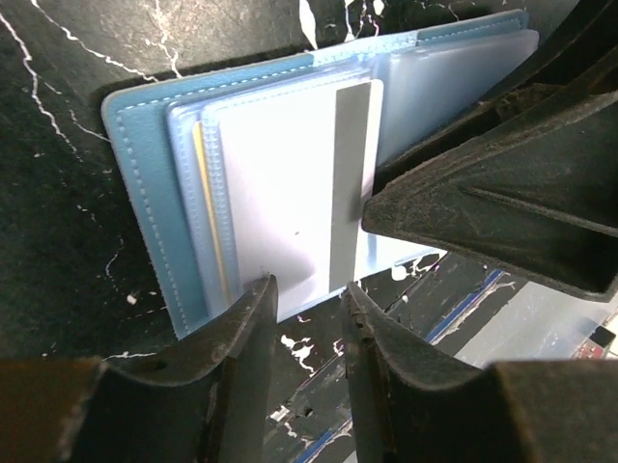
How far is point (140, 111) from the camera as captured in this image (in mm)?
102

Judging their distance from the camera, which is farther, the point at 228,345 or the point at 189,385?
the point at 228,345

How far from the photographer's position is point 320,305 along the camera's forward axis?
0.625 feet

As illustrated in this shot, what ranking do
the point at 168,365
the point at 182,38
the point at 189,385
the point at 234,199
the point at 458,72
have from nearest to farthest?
the point at 189,385
the point at 168,365
the point at 182,38
the point at 234,199
the point at 458,72

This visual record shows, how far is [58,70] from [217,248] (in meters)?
0.062

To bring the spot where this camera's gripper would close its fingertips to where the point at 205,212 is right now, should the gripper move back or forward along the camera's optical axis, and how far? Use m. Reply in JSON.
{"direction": "back", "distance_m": 0.027}

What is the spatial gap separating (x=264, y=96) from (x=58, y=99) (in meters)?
0.048

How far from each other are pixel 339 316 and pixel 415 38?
0.417ft

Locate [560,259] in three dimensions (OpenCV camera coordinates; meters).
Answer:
(0.083, 0.009, 0.136)

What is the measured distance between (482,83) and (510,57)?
0.014 m

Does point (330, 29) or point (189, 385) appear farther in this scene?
point (330, 29)

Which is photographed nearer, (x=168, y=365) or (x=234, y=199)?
(x=168, y=365)

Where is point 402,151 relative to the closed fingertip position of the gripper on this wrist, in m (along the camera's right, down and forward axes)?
(0.035, -0.048, 0.004)

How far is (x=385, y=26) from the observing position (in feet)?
0.448

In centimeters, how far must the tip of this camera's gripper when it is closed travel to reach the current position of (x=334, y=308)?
5.4

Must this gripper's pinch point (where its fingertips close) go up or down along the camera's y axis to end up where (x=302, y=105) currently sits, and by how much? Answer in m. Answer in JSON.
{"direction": "up", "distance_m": 0.055}

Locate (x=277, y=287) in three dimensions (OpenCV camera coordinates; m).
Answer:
(-0.011, 0.021, 0.153)

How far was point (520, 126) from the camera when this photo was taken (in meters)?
0.116

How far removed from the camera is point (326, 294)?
171 millimetres

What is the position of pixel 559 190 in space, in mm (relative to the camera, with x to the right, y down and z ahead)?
(76, -12, 126)

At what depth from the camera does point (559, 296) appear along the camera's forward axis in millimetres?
427

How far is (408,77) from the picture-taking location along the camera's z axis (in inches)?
5.44

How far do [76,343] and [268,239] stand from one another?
0.067 metres

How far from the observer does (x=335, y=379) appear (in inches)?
9.29

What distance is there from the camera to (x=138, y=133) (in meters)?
0.104

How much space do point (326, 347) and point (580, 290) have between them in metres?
0.120

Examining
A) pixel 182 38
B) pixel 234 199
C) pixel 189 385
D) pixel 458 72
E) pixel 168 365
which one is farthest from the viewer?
pixel 458 72
